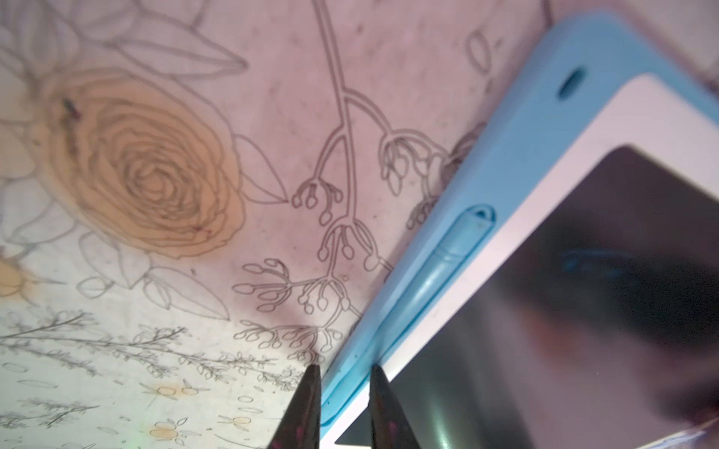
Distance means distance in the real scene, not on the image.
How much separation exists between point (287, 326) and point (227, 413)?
2.85 inches

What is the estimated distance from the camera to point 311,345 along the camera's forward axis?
0.091m

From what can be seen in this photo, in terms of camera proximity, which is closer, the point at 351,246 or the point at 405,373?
the point at 351,246

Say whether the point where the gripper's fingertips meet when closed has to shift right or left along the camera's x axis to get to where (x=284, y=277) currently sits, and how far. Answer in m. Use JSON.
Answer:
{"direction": "left", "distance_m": 0.019}

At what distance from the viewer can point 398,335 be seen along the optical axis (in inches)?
3.38

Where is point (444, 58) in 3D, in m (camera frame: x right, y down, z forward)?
(0.016, -0.028, 0.043)

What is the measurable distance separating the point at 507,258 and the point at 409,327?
0.036 meters

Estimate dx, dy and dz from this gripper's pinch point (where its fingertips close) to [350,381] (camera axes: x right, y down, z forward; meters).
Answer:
(-0.001, 0.005, 0.004)

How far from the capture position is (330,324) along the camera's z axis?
0.085 meters

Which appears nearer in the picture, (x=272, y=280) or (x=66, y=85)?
(x=66, y=85)

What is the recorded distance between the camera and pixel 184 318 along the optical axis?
7.8 centimetres

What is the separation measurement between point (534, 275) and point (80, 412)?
18.6 centimetres

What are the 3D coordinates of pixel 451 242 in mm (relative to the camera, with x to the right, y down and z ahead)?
(26, 3, 64)

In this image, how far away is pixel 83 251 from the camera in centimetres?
6.1

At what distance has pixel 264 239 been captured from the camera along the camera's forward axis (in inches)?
2.47

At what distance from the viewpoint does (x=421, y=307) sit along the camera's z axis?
0.257 ft

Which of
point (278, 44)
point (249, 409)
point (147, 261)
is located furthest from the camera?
point (249, 409)

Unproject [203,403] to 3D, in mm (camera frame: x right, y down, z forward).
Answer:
(-66, 71, 111)

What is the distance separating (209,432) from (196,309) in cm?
9.6

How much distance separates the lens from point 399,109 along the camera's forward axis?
4.8 cm

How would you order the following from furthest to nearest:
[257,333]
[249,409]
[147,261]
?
[249,409], [257,333], [147,261]

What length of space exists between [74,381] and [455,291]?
0.142 metres

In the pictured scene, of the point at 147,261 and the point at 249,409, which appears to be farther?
the point at 249,409

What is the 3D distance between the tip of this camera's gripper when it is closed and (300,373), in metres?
0.022

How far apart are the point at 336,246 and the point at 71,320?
3.28 inches

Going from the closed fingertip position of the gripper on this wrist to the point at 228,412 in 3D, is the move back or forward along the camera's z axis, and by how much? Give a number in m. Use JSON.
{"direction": "forward", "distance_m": 0.023}

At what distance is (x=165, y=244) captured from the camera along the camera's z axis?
2.43 inches
